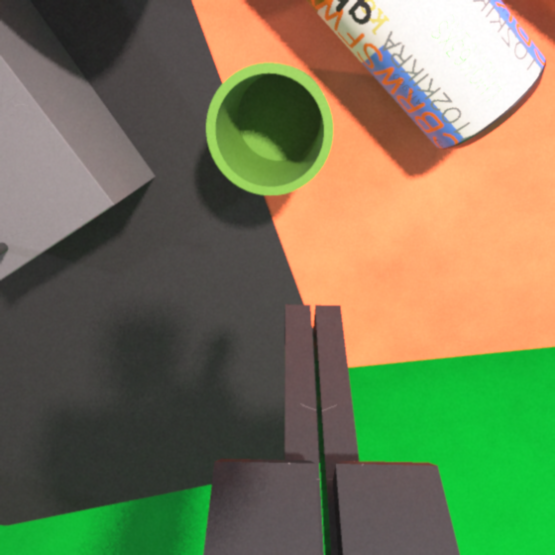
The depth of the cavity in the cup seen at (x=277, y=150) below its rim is 2.2 inches.
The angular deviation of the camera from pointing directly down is 25°.
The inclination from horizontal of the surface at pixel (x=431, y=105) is 46°.
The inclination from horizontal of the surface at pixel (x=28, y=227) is 0°.
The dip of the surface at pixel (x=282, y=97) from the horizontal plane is 0°.
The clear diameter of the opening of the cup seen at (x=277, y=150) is 1.7 inches.
